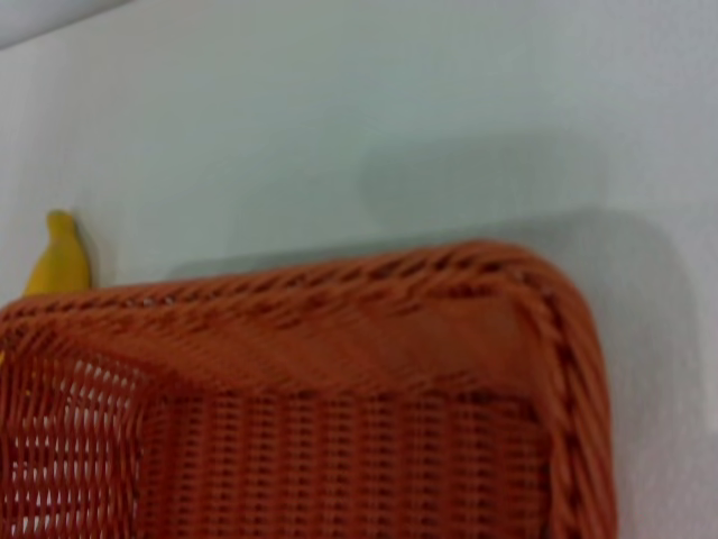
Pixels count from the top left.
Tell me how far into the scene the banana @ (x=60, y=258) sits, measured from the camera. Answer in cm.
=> 39.1 cm
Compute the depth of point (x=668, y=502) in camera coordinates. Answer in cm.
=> 23.7 cm
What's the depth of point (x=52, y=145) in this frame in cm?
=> 48.2 cm
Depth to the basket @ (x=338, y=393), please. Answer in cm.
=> 30.1 cm
